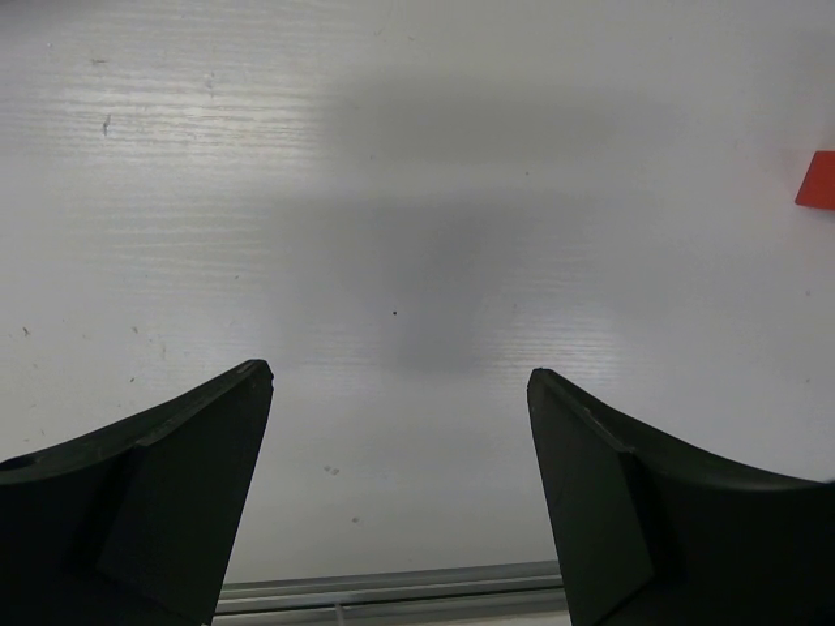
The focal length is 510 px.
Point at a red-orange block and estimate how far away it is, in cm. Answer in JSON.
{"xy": [816, 194], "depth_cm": 27.6}
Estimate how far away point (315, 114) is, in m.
0.237
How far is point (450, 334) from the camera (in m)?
0.283
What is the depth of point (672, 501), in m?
0.065
